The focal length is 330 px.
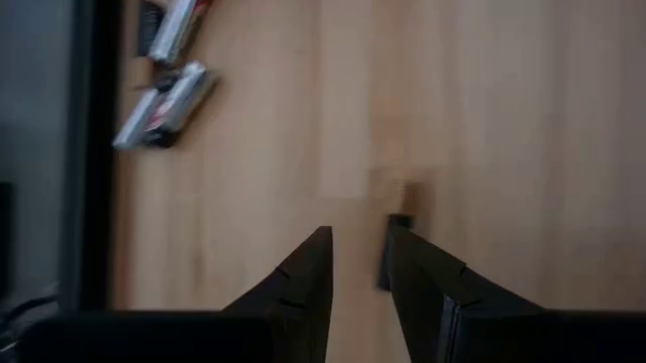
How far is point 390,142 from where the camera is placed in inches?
5.22

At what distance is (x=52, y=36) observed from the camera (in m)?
0.216

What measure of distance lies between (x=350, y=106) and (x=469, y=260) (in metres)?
0.077

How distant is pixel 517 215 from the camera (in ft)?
0.374

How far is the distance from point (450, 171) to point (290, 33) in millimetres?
96

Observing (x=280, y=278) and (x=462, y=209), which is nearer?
(x=280, y=278)

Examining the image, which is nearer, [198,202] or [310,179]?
[310,179]

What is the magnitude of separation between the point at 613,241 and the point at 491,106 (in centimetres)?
5.9

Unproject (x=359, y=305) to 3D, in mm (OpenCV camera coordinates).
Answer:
(14, 50, 135)

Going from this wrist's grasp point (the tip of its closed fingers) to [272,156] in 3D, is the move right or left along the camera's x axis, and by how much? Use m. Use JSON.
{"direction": "left", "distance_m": 0.035}

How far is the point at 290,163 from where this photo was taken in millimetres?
150

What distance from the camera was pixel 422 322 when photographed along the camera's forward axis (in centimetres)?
7.4

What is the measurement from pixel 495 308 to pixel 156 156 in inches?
7.12

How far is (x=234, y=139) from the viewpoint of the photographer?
16.3 centimetres

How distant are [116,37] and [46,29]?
7.1 cm

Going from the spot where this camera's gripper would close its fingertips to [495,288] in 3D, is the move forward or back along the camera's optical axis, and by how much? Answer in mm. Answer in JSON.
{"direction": "back", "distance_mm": 46}

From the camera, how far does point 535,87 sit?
11.3 cm

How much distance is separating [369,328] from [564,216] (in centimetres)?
8.2

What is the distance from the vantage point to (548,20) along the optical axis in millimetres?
113

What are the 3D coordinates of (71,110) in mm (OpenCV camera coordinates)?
(-146, -42, 185)

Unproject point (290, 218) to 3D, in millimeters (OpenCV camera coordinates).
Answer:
(-16, 15, 149)

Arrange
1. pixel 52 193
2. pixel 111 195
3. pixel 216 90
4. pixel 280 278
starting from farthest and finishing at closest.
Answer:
1. pixel 52 193
2. pixel 111 195
3. pixel 216 90
4. pixel 280 278

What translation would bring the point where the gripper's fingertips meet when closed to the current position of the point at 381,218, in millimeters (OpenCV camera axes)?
(13, -5, 23)

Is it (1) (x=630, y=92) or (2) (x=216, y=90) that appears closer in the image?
(1) (x=630, y=92)

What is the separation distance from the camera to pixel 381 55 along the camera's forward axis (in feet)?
0.444

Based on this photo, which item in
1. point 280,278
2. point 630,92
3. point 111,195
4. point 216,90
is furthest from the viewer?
point 111,195

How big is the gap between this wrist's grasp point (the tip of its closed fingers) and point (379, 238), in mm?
26
